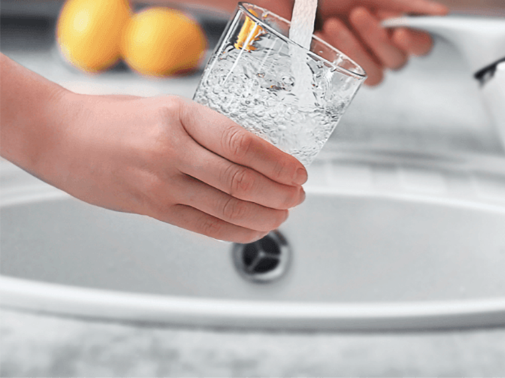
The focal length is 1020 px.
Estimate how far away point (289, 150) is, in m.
0.55
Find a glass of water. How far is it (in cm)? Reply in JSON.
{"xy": [278, 83], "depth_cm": 52.7}
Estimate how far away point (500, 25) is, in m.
0.74
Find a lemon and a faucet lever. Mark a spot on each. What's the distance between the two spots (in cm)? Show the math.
Lemon: at (163, 42), depth ~ 100.7 cm
Faucet lever: at (479, 36), depth ~ 74.9 cm
Offset in the image plane ~ 27.5 cm
Depth offset = 100.7 - 74.9 = 25.8 cm
Total distance = sqrt(offset in the image plane**2 + depth offset**2) = sqrt(27.5**2 + 25.8**2) = 37.7 cm
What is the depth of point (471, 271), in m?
0.74
